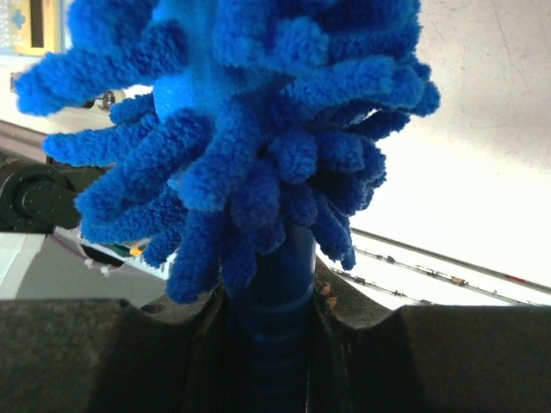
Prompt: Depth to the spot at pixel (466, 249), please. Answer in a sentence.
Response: The distance between the lens and the spot at pixel (466, 249) is 0.291 m.

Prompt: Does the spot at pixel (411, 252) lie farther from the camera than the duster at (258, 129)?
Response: yes

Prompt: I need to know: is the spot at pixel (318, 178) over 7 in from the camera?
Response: no

